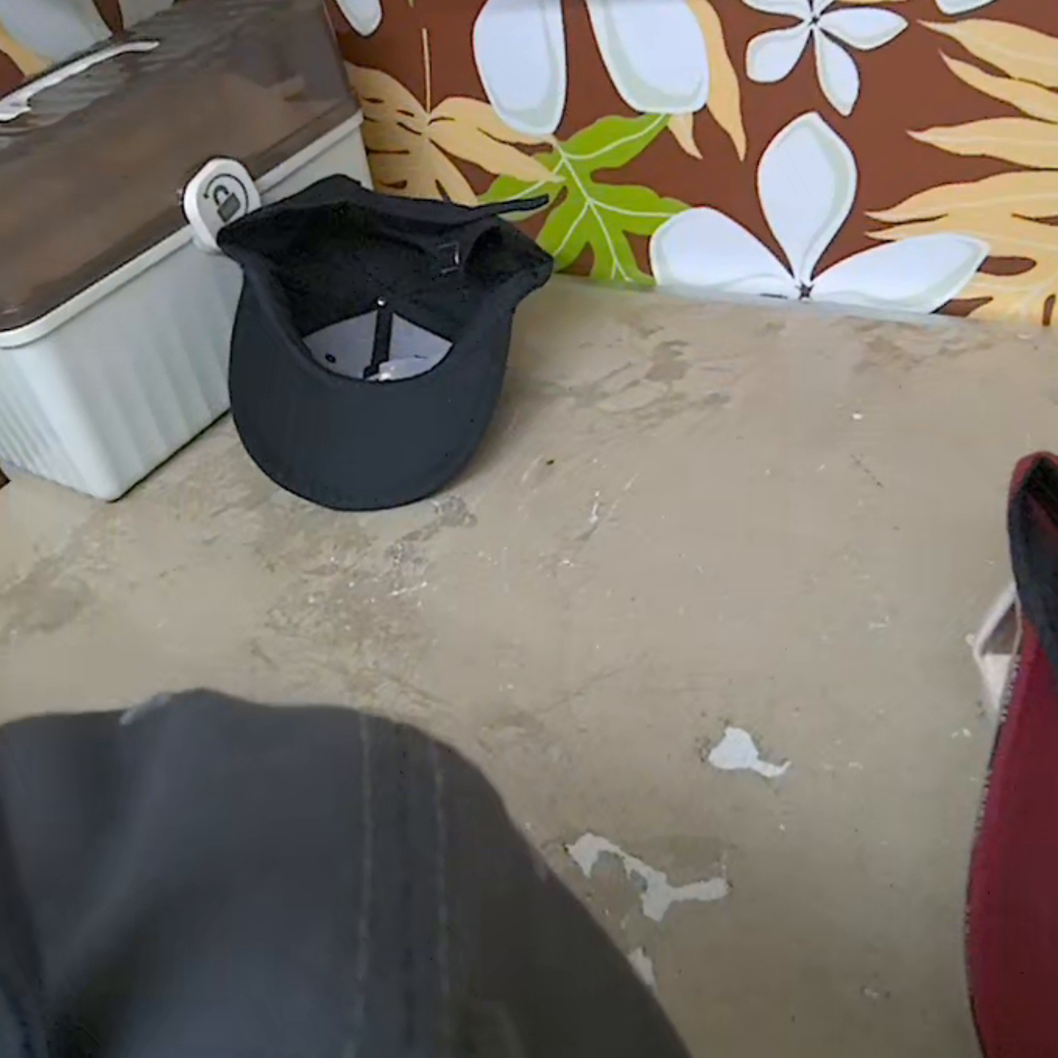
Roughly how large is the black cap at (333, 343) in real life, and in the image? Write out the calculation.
True span: about 17.2 cm
Edge pixels: (231, 351), (510, 331)
Apparent span = sqrt((510 - 231)^2 + (351 - 331)^2) = 280 px
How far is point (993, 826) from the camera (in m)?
0.28
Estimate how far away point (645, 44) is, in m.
0.69
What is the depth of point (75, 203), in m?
0.64
